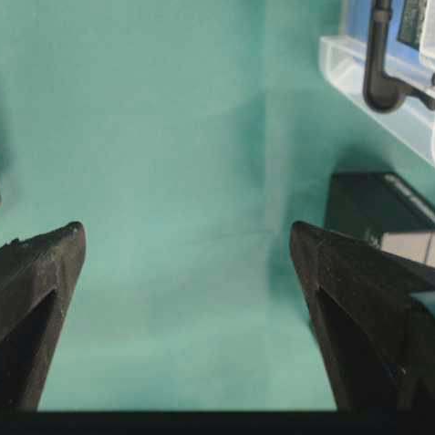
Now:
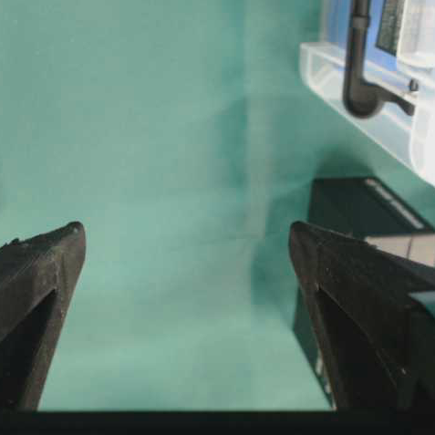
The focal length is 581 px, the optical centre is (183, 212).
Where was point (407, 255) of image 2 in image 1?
[425, 252]
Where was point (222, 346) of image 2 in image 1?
[237, 341]
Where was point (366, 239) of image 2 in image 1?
[384, 235]
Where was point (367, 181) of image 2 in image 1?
[386, 176]
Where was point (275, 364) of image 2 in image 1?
[290, 360]
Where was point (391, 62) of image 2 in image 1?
[413, 56]
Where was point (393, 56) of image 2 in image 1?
[415, 49]
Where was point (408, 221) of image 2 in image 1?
[427, 217]
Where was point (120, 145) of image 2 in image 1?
[137, 138]
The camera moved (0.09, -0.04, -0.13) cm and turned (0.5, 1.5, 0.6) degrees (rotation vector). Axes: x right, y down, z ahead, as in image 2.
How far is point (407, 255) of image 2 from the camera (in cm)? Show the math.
Same point in image 1: (425, 252)
Lens distortion: small
Without the rotation = (425, 252) rotated by (-0.5, -1.5, -0.6) degrees = (408, 254)
Shift in x = 408 - 407 = 1 px, too small to triangulate
Depth by eye ≈ 36.2 cm
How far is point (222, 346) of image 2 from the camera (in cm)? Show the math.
Same point in image 1: (237, 341)
Lens distortion: small
Without the rotation = (237, 341) rotated by (-0.5, -1.5, -0.6) degrees = (223, 346)
Shift in x = 223 - 222 = 1 px, too small to triangulate
Depth by eye ≈ 48.2 cm
